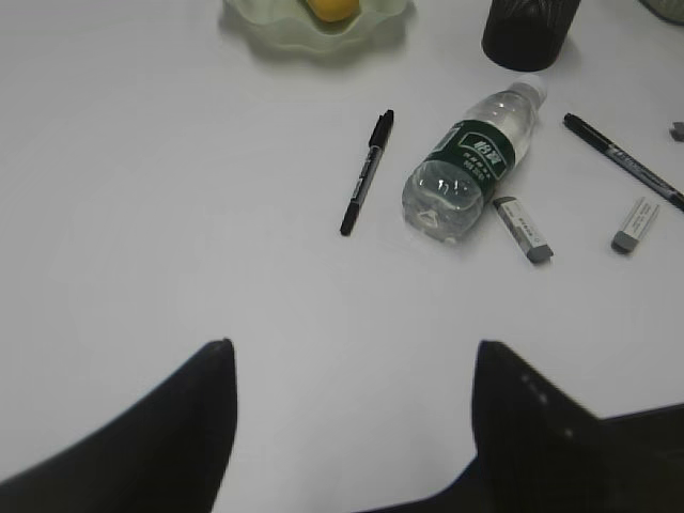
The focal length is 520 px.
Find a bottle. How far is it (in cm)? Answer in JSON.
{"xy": [447, 191], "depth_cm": 37.8}
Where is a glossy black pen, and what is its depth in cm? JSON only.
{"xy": [383, 127], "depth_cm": 46.3}
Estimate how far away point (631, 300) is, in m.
0.383
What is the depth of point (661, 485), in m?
0.066
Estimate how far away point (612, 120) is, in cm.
48.9
